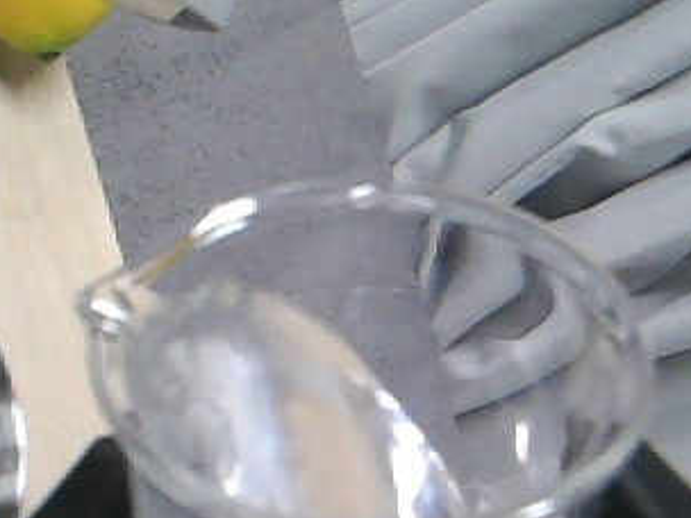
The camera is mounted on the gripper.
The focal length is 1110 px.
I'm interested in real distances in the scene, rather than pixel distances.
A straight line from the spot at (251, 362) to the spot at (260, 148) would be 16 inches long.
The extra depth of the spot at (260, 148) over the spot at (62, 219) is 7 inches.
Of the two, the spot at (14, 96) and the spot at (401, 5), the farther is the spot at (401, 5).
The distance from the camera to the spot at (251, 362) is 7 inches.
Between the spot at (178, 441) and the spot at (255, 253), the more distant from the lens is the spot at (255, 253).
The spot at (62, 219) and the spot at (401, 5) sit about 15 inches from each other.
